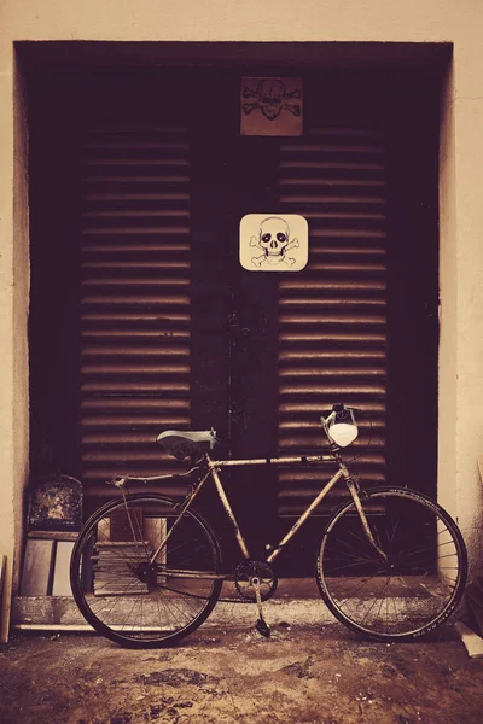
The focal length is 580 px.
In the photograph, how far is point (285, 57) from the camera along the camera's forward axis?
12.8 ft

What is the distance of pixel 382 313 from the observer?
4148 mm

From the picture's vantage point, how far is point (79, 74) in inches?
159

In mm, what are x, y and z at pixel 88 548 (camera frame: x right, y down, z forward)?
(-1000, 1221, 3787)

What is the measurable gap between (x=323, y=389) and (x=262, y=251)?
1.07m

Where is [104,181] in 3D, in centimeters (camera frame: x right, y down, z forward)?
(-97, -127, 407)

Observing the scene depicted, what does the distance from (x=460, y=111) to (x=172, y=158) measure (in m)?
1.95

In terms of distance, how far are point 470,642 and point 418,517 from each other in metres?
0.89

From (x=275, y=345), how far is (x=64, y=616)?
2277 millimetres

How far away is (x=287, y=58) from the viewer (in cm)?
393

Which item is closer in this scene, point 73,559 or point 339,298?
point 73,559

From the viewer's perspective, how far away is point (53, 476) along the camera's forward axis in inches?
156

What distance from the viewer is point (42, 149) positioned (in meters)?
4.05

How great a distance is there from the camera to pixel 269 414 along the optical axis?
13.5ft

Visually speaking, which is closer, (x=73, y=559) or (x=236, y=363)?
(x=73, y=559)

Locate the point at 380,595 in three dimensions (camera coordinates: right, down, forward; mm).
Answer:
(938, 1571, 3891)

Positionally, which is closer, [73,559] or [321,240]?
[73,559]

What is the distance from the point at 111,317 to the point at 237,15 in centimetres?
214

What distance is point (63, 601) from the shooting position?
3762 millimetres

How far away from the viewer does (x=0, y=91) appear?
3.71 metres

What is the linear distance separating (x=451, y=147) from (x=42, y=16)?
109 inches
